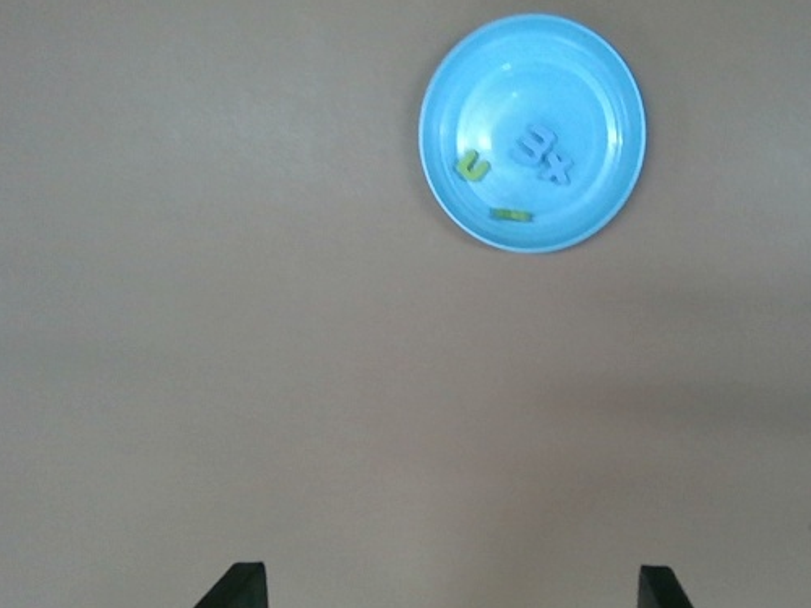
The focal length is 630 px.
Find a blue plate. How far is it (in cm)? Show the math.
Pixel: (531, 128)
Endpoints: (532, 15), (532, 252)
Size in the image = 252 - 15 = 237 px
True size ≈ 20.0 cm
Depth = focal length × true size / size in the image = 630 × 20.0 / 237 = 53.2 cm
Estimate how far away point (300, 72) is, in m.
0.568
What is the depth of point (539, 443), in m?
0.651
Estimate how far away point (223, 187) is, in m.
0.595
